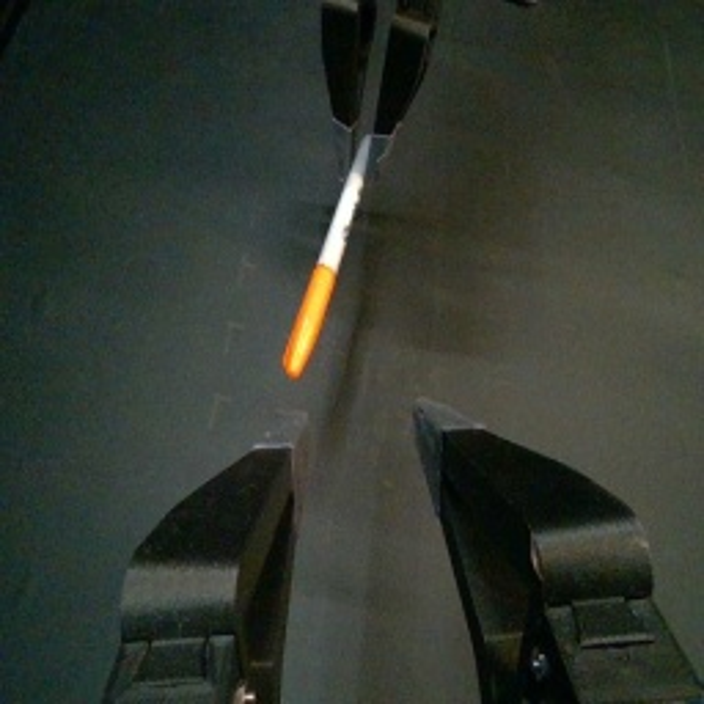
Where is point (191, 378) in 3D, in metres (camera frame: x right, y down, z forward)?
(-0.108, 0.011, 0.291)

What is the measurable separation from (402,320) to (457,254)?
59 millimetres

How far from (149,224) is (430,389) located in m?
0.228

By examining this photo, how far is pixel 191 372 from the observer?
0.292 meters

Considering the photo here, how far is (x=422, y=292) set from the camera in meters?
0.310

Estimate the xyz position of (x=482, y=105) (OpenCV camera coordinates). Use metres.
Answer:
(0.111, -0.159, 0.361)

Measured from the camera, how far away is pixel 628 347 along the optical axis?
0.301 m

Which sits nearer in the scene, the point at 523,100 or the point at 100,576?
the point at 100,576

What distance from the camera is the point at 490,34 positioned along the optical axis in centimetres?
38.5

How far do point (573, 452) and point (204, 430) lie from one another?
24.1 centimetres

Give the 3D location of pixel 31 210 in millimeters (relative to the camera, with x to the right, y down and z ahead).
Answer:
(-245, -84, 327)

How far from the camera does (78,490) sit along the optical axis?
270mm

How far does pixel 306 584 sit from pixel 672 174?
14.44 inches

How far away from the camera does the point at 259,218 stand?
1.071 feet

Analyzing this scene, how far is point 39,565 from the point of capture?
0.844 feet

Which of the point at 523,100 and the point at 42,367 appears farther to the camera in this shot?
the point at 523,100

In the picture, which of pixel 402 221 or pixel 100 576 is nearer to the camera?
pixel 100 576

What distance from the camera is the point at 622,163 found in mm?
346

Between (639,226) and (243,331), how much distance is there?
30.6 centimetres

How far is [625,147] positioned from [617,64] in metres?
0.070

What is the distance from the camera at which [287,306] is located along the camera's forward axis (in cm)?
30.6
